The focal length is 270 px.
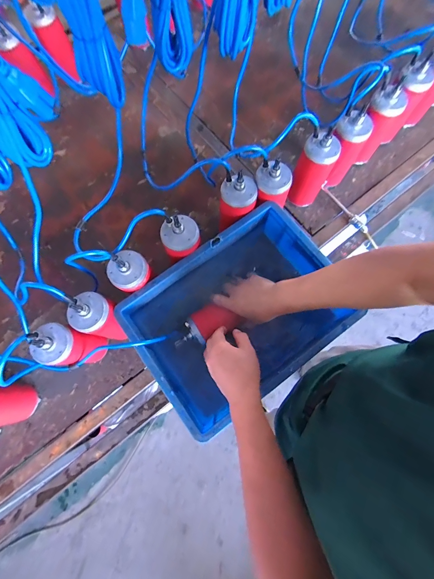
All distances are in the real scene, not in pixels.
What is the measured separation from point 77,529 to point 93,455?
3.448 ft

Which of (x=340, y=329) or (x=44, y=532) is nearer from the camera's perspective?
(x=340, y=329)

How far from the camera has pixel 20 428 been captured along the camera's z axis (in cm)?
60.8

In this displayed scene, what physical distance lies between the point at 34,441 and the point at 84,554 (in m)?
1.074

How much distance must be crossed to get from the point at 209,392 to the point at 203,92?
2.817 ft

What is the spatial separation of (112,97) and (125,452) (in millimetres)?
1440

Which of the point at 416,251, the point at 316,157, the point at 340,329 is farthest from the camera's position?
the point at 316,157

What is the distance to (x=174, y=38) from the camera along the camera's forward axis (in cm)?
43.7

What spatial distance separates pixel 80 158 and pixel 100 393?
635mm

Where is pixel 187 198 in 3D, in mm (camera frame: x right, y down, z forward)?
(-80, -243, 732)

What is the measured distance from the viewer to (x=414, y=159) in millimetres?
739

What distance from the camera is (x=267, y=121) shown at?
80.6 cm

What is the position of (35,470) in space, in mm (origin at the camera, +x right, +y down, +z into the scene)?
(-390, 389, 587)

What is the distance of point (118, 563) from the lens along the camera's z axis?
120.9 cm

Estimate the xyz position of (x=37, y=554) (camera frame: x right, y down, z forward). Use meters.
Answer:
(-0.795, 1.174, 1.212)

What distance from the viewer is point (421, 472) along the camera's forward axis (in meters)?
0.201

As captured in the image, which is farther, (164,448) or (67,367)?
(164,448)

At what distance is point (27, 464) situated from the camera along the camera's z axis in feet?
1.941

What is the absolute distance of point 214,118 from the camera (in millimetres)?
775

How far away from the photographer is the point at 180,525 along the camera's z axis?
1.212 meters

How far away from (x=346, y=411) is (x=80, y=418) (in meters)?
0.567

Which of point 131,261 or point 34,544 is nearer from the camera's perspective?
point 131,261

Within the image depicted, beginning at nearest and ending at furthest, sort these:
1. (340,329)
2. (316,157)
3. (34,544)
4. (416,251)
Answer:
(416,251) < (340,329) < (316,157) < (34,544)
